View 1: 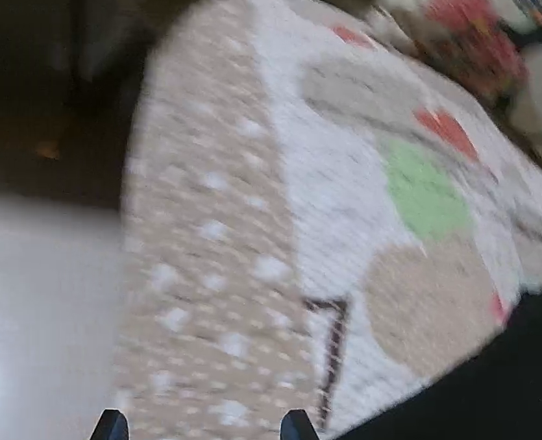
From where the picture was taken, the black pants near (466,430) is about 17 centimeters away.
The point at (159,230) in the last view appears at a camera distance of 22 centimeters.
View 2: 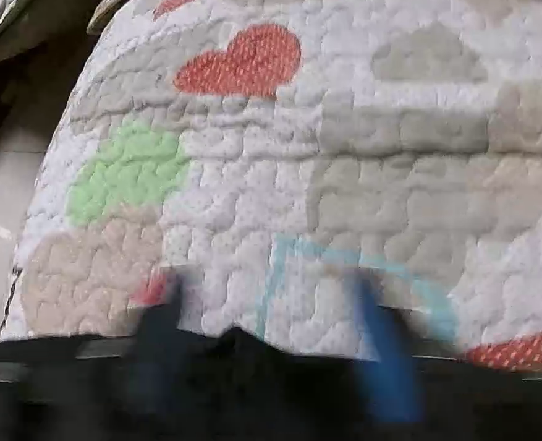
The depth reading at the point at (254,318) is 19 centimeters.
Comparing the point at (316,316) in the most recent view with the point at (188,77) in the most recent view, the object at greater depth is the point at (188,77) in the most recent view.
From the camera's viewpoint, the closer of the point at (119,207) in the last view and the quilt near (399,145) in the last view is the quilt near (399,145) in the last view.
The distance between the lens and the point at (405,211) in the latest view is 19 centimeters.
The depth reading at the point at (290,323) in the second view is 19 centimeters.
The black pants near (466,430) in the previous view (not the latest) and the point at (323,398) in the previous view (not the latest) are 8 centimeters apart.
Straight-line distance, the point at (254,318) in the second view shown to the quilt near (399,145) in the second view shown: 12 centimeters.
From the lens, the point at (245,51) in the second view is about 25 centimeters away.
